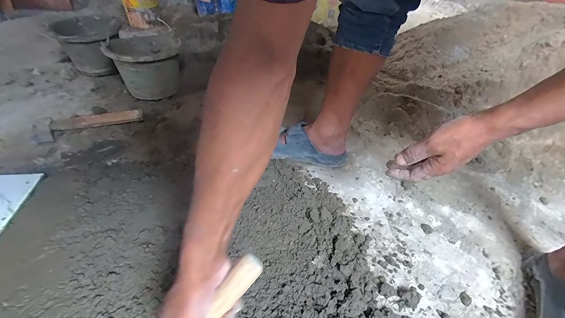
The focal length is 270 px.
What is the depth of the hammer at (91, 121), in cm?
76.3
